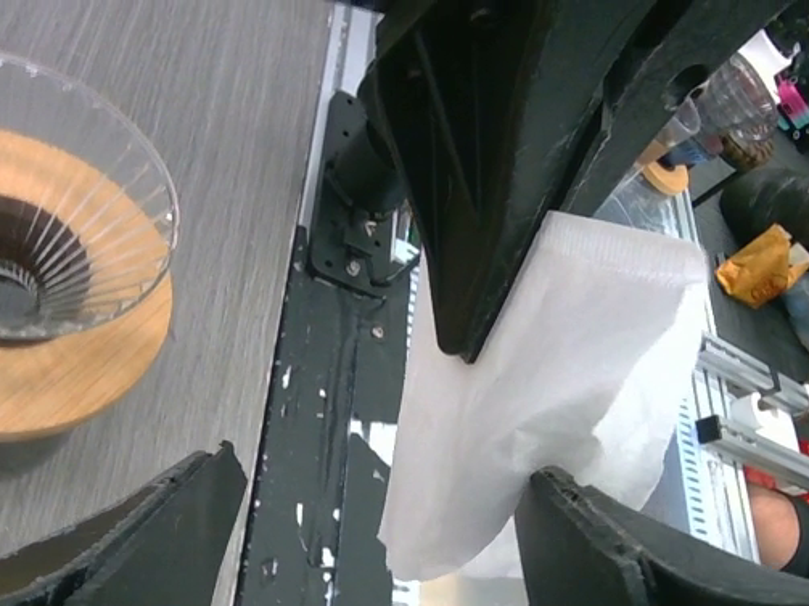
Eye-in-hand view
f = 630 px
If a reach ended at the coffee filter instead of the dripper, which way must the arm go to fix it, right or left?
Left
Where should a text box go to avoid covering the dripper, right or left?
Right
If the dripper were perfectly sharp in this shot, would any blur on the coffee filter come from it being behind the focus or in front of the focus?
In front of the focus
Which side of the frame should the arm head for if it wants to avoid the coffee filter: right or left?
Left
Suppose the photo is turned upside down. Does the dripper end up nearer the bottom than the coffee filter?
Yes
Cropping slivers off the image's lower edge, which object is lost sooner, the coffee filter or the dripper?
The coffee filter
